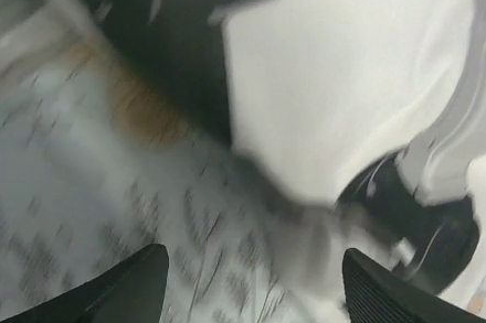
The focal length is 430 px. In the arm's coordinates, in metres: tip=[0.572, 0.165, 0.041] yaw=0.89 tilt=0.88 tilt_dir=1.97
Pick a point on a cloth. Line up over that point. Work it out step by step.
Cloth: at (346, 63)
Where the gripper would land: (225, 245)
Error right in the image ≈ 0.022 m
Error up in the image ≈ 0.063 m
Image right, in the arm's axes = (cos(yaw), sin(yaw)) = (cos(0.89), sin(0.89)) = (0.629, 0.777)
Image up, in the arm's axes = (-sin(yaw), cos(yaw)) = (-0.777, 0.629)
Move = error right · image right + error up · image up = 0.022 · (0.629, 0.777) + 0.063 · (-0.777, 0.629) = (-0.035, 0.057) m
Target = tip + move = (0.572, 0.165) + (-0.035, 0.057) = (0.537, 0.222) m
Distance to move = √((-0.035)² + 0.057²) = 0.067 m
Lined up before the move (within 0.02 m)? 0.067 ≥ 0.02, so no
